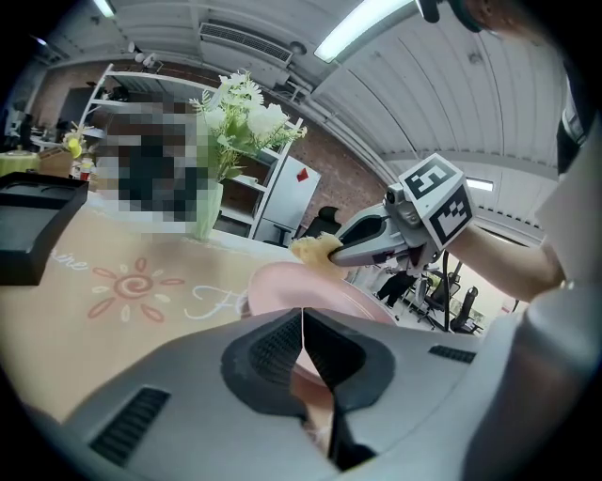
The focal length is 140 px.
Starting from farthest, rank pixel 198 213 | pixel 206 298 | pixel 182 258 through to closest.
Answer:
pixel 198 213, pixel 182 258, pixel 206 298

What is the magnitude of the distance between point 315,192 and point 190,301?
2625mm

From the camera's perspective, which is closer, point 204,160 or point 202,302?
point 202,302

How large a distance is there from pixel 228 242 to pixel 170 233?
0.427ft

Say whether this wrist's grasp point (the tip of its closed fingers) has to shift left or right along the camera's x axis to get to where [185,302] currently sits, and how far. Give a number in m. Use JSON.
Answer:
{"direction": "left", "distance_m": 0.135}

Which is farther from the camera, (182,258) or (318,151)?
(318,151)

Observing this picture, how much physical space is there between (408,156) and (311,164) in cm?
188.3

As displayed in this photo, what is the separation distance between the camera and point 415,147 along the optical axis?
188.7 cm

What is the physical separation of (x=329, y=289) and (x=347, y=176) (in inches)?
114.77

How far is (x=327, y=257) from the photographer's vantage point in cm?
20.5

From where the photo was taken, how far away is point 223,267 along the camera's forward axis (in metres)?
0.225

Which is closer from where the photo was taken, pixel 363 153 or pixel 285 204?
pixel 285 204

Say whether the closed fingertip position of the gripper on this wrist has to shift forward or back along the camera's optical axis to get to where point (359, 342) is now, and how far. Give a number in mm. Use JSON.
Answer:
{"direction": "back", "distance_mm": 58}

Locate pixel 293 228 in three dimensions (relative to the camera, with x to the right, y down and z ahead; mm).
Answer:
(-104, -129, 1910)

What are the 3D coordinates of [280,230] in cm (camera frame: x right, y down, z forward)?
(-25.5, -9.8, 180.5)

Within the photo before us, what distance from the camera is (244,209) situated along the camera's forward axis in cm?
201.2

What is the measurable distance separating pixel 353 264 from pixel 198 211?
0.974 ft

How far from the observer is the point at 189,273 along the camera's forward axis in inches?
6.58

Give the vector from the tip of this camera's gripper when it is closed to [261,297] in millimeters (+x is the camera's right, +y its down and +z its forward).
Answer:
(-60, 26, 69)

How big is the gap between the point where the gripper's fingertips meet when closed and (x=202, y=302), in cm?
12.7

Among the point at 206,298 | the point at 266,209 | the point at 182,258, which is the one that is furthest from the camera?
the point at 266,209

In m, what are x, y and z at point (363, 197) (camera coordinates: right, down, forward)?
(1.440, -0.932, 3.041)

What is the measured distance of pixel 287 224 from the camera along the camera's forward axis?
6.079 feet

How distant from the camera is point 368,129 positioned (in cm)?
211.1

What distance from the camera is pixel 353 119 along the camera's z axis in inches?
80.45

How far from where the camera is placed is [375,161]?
2.479m

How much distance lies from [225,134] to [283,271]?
259 mm
